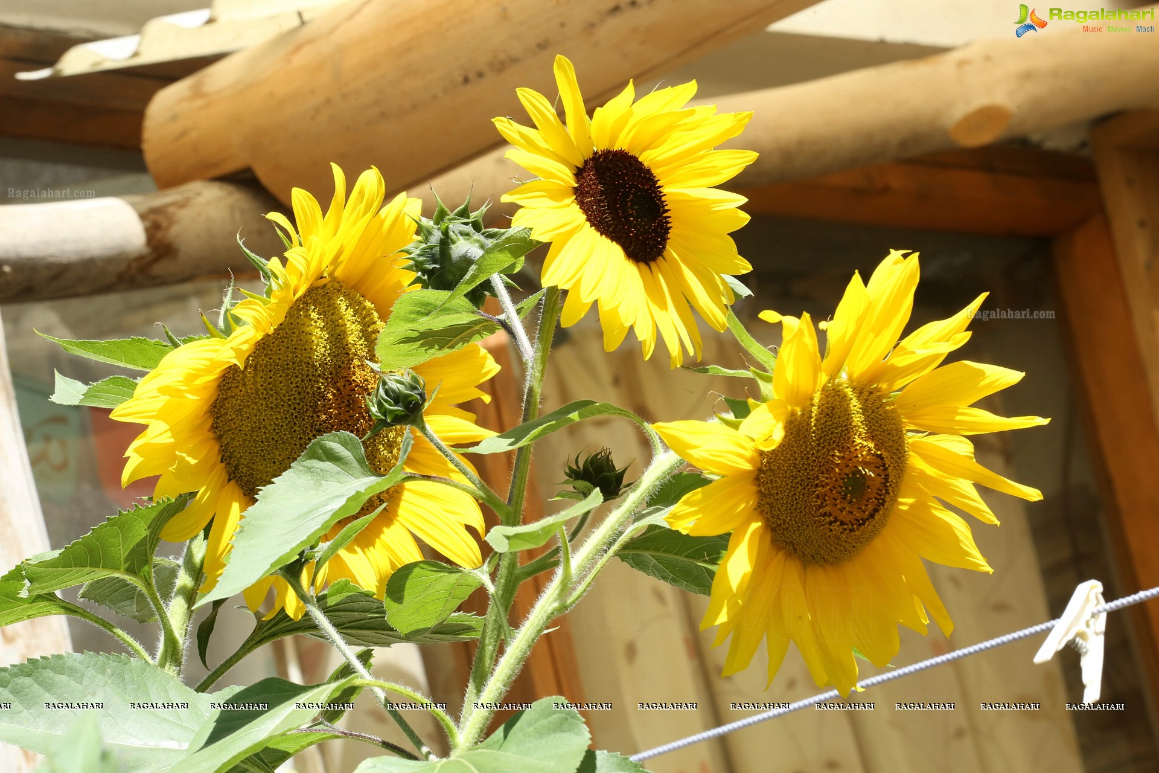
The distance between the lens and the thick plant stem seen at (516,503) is 720 mm.
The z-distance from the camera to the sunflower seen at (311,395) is 759 mm.
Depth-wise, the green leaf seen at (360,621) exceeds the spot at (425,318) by 114 mm.
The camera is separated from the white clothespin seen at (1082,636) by 858 mm.
